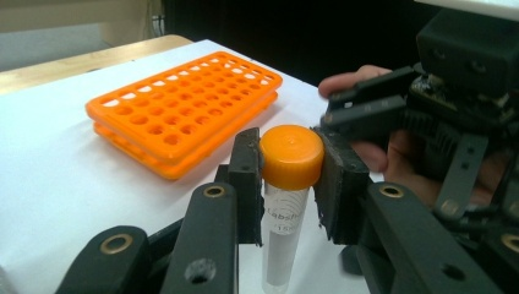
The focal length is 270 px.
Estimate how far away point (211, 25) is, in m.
1.355
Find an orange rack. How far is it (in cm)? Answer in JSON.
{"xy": [170, 116], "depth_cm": 28.2}
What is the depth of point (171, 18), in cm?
136.3
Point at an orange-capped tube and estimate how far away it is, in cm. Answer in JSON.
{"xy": [290, 143], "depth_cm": 9.4}
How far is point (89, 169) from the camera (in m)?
0.270
